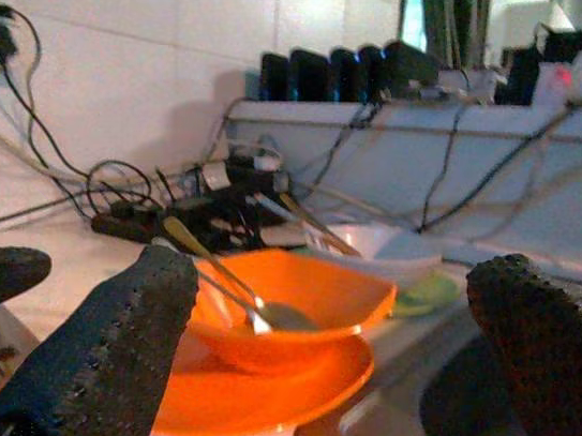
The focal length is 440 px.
So how much further back is the green plate seen at <429, 292> than pixel <510, 378>, then? Roughly is fine.
0.39 m
Give the depth of pixel <200, 174> relative to the camera. Roughly is fine.
0.82 m
Tell me which of pixel <578, 89> and pixel <300, 66> is more distant from the lens.
pixel <300, 66>
distance from camera to pixel <333, 154>? Roughly is fine.
0.78 m
Of pixel <287, 21> and pixel <20, 8>, which one is farther from the camera?
pixel <287, 21>
